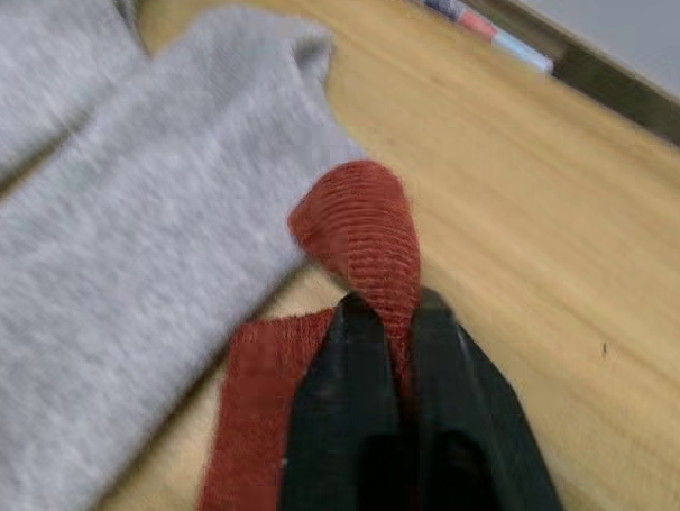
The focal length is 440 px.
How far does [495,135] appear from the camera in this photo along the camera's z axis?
0.128 m

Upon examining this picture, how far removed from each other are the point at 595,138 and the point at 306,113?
8.6 centimetres

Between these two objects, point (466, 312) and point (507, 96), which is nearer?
point (466, 312)

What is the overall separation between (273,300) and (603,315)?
83 mm

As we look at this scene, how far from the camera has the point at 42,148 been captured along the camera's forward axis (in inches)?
5.16

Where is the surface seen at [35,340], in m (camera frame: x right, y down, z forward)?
(-0.072, 0.020, 0.104)

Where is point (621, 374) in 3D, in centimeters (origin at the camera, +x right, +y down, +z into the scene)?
(6.7, 2.8, 10.1)

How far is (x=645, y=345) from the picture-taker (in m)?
0.103

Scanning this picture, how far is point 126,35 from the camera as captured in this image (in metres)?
0.144

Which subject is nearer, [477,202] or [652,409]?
[652,409]

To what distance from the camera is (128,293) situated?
0.107 meters

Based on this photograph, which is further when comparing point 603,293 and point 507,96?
point 507,96

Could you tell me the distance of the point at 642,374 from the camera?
0.101m

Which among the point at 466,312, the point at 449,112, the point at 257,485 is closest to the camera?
the point at 257,485

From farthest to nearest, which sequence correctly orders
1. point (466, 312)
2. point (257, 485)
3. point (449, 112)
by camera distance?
point (449, 112), point (466, 312), point (257, 485)

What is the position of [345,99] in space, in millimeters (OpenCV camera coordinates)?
(2, -48, 134)

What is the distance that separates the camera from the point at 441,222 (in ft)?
0.386

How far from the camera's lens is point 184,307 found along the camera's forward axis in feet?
0.344

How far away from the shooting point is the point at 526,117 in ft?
0.427

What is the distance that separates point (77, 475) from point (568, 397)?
0.110 metres

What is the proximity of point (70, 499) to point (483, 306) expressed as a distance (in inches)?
3.98

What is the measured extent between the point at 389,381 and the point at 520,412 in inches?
0.81

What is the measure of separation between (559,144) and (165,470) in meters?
0.135
